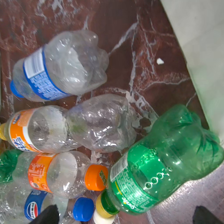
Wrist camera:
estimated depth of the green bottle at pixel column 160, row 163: 124 mm
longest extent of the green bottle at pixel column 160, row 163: 110 mm
